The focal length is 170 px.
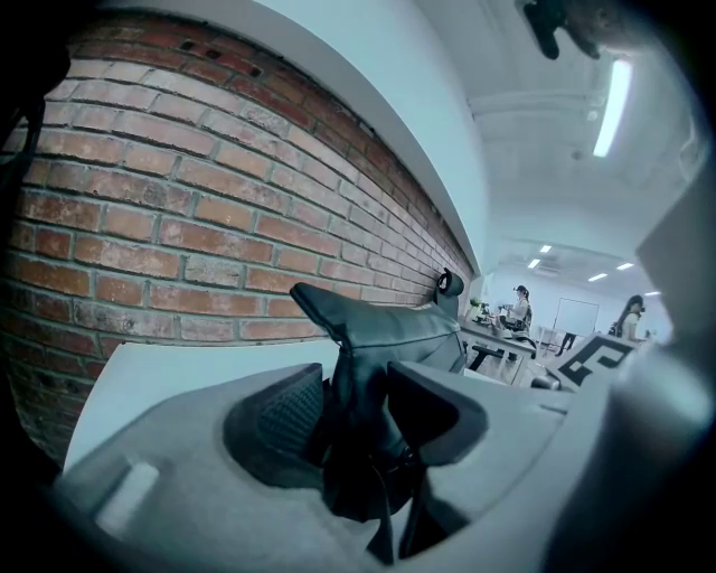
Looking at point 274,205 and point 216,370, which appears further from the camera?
point 274,205

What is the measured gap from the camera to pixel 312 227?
15.88 inches

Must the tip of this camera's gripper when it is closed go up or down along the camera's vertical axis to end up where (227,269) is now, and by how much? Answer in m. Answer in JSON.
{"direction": "up", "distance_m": 0.082}

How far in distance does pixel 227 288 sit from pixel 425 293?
984mm

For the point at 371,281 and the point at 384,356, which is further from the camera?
the point at 371,281

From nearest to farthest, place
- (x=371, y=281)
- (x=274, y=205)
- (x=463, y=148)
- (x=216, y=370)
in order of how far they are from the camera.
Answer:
(x=216, y=370), (x=274, y=205), (x=371, y=281), (x=463, y=148)

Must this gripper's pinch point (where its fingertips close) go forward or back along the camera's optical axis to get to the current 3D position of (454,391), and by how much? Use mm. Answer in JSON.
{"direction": "back", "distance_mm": 54}

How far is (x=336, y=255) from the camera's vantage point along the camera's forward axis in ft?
1.550

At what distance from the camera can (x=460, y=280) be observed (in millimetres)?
1080

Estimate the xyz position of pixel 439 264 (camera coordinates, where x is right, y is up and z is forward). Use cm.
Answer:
(56.0, 12.9, 108.2)

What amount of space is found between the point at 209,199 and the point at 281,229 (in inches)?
6.27

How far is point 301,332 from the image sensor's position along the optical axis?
437 mm

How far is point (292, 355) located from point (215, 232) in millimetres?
328

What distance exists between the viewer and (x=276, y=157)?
0.299m

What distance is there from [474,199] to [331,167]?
128.3 cm

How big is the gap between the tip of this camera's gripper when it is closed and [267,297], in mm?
324

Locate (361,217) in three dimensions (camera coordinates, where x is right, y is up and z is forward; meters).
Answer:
(0.015, 0.209, 0.514)

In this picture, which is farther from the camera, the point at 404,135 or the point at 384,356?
the point at 404,135

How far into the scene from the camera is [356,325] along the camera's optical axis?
0.346ft

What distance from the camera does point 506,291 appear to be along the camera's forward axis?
3.884 meters

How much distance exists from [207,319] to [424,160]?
0.777m

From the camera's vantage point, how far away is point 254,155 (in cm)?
26.6

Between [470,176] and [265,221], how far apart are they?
1.336 metres

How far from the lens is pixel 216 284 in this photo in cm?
27.5

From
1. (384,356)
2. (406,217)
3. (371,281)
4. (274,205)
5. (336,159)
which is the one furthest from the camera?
(406,217)

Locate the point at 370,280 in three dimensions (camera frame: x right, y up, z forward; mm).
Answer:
(50, 12, 602)

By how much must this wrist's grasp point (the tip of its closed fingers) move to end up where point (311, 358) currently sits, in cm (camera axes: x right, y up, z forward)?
(-12.9, -14.7, 30.9)
